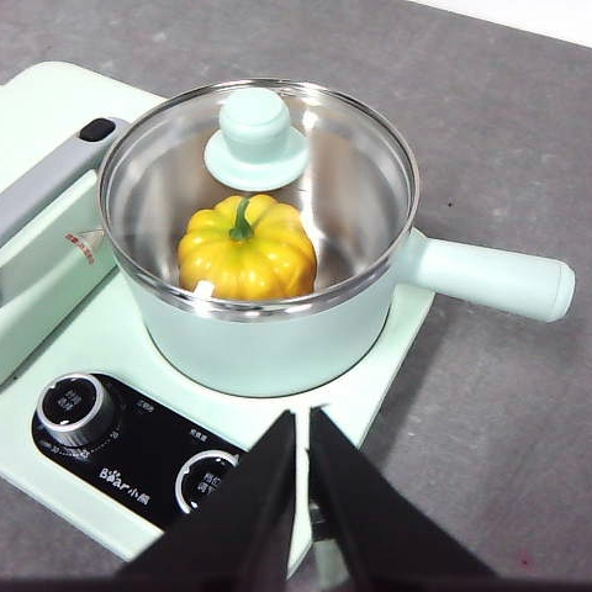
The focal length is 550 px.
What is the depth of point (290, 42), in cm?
61.3
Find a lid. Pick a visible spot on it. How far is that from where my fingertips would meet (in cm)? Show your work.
Where the fingertips would meet: pixel (303, 427), depth ≈ 12.3 cm
Lid: pixel (299, 142), depth ≈ 26.6 cm
Ahead = object depth − fingertip depth = 26.6 − 12.3 = 14.3 cm
Right of the fingertips ≈ -0.1 cm
Down from the fingertips ≈ -10.2 cm
Straight-line distance = √(ahead² + right² + down²) = √(14.3² + (-0.1)² + (-10.2)²) = 17.6 cm
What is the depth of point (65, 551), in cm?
31.1
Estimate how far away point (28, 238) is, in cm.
31.8
